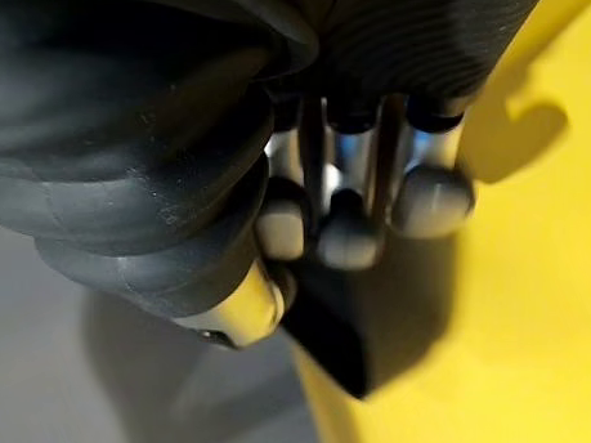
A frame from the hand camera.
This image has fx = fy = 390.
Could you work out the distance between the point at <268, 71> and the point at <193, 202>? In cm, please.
2.7 cm
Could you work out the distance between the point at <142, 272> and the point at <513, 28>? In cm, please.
7.7 cm
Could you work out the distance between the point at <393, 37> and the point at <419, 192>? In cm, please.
4.3 cm
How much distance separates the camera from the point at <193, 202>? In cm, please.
5.3 cm
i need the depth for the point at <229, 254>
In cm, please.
6.8 cm
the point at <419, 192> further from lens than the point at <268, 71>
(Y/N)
Y
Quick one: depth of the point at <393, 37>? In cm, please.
7.2 cm
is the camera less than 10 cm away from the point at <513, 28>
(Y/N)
Y
